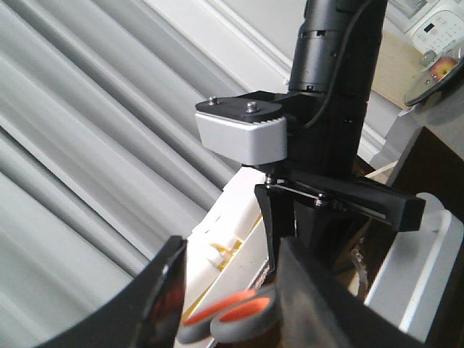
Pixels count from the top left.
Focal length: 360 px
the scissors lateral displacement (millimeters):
right 6
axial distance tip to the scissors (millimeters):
50
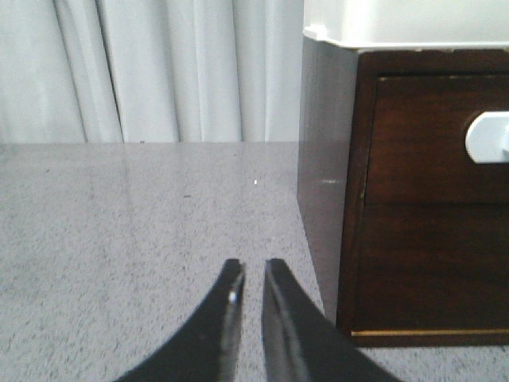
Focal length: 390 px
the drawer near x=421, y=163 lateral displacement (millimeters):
right 105
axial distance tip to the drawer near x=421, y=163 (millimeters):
131
